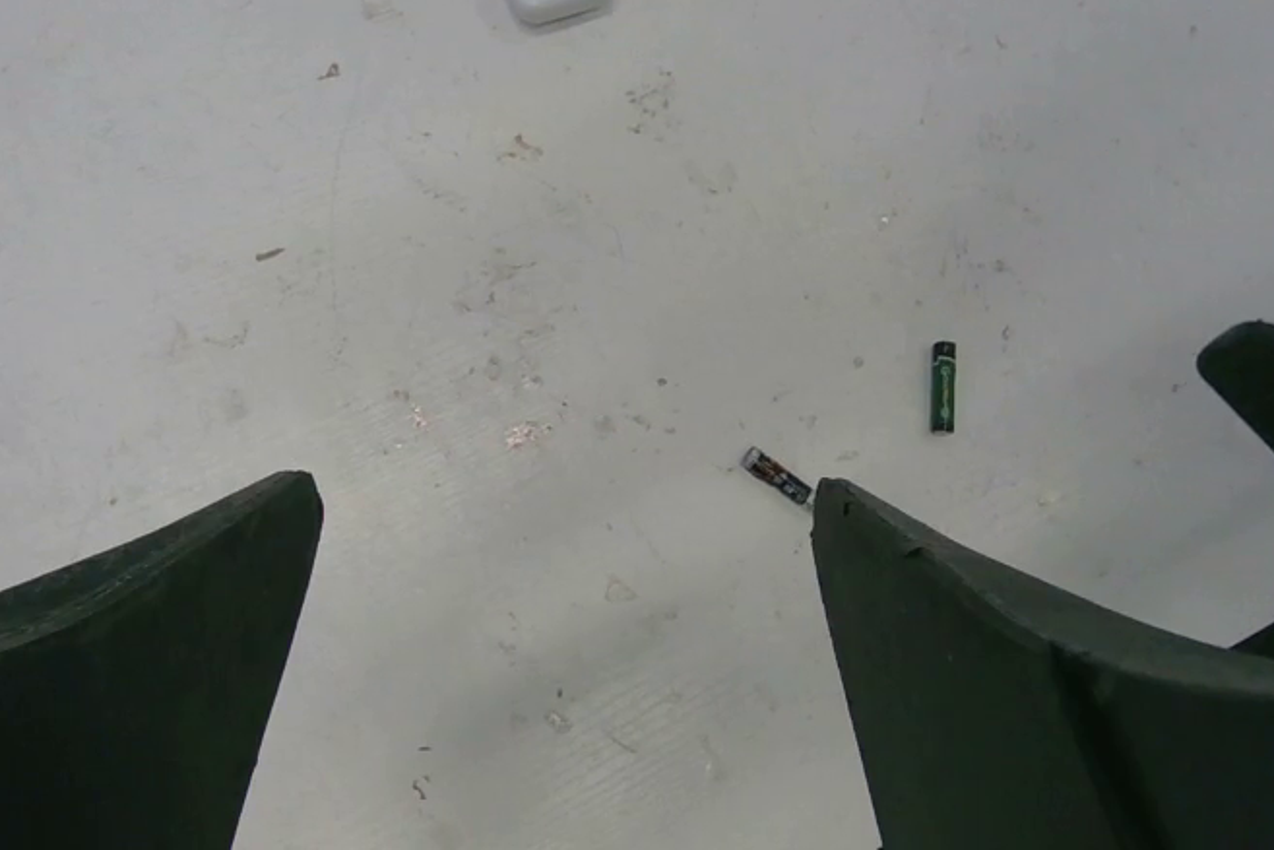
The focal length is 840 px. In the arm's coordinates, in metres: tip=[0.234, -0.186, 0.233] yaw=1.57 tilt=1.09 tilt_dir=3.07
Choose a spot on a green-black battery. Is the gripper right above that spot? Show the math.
Green-black battery: at (943, 375)
Where the gripper would land: (519, 536)
Error right in the picture ≈ 0.195 m
Error up in the picture ≈ 0.075 m
Picture right, in the arm's axes = (cos(yaw), sin(yaw)) = (cos(1.57), sin(1.57)) = (0.001, 1.000)
Picture up, in the arm's axes = (-sin(yaw), cos(yaw)) = (-1.000, 0.001)
Move = error right × picture right + error up × picture up = 0.195 × (0.001, 1.000) + 0.075 × (-1.000, 0.001) = (-0.075, 0.195) m
New position = tip + move = (0.234, -0.186) + (-0.075, 0.195) = (0.159, 0.009) m
Length of the move = √((-0.075)² + 0.195²) = 0.209 m
Lined up (within 0.02 m)? 0.209 ≥ 0.02, so no
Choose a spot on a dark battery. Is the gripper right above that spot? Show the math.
Dark battery: at (764, 470)
Where the gripper would land: (519, 536)
Error right in the picture ≈ 0.109 m
Error up in the picture ≈ 0.029 m
Picture right, in the arm's axes = (cos(yaw), sin(yaw)) = (cos(1.57), sin(1.57)) = (0.001, 1.000)
Picture up, in the arm's axes = (-sin(yaw), cos(yaw)) = (-1.000, 0.001)
Move = error right × picture right + error up × picture up = 0.109 × (0.001, 1.000) + 0.029 × (-1.000, 0.001) = (-0.029, 0.109) m
New position = tip + move = (0.234, -0.186) + (-0.029, 0.109) = (0.205, -0.077) m
Length of the move = √((-0.029)² + 0.109²) = 0.113 m
Lined up (within 0.02 m)? 0.113 ≥ 0.02, so no
